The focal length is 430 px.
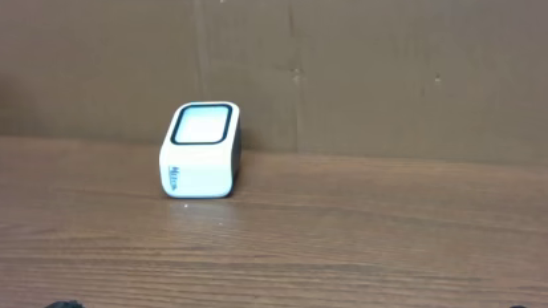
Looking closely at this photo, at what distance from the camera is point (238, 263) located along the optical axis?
0.42 m

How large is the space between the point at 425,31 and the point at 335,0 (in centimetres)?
12.1

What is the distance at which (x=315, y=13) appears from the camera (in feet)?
1.88

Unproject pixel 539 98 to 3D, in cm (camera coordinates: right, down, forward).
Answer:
(33.6, -7.0, 52.9)

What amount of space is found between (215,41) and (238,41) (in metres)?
0.04

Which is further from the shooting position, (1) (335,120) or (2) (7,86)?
(2) (7,86)

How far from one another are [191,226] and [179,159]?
0.09 m

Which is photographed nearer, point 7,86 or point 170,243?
point 170,243

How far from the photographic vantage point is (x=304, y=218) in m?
0.48

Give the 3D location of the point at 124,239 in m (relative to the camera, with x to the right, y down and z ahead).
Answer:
(-0.161, 0.092, 0.468)

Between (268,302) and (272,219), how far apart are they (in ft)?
0.43

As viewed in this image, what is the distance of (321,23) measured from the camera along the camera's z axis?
1.883 ft

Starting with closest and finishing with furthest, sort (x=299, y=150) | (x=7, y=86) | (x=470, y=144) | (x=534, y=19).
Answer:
(x=534, y=19)
(x=470, y=144)
(x=299, y=150)
(x=7, y=86)

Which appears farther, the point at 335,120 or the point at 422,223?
the point at 335,120

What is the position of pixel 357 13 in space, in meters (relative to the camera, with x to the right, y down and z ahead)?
(0.108, -0.180, 0.556)

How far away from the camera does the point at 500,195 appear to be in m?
0.50

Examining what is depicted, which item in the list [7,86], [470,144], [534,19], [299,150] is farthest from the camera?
[7,86]

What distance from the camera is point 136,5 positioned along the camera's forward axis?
64.7 centimetres

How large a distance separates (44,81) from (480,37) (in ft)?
2.26

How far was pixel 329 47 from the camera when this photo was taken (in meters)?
0.58

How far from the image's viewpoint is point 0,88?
0.79 m

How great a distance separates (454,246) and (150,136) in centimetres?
51.3

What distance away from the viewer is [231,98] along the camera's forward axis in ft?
2.17
